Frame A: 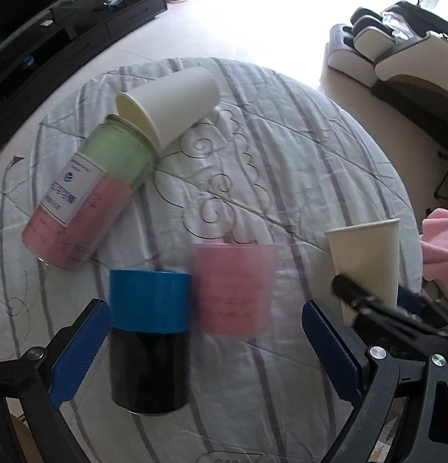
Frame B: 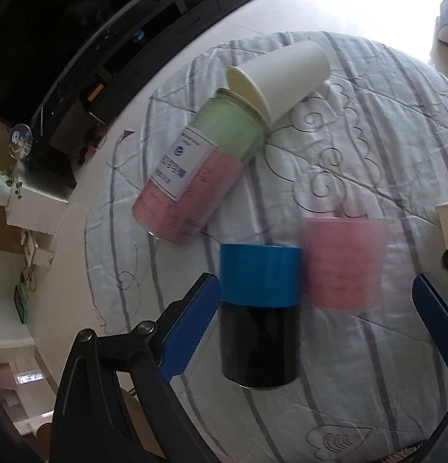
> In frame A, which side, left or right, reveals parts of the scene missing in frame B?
Right.
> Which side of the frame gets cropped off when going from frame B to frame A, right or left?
Left.
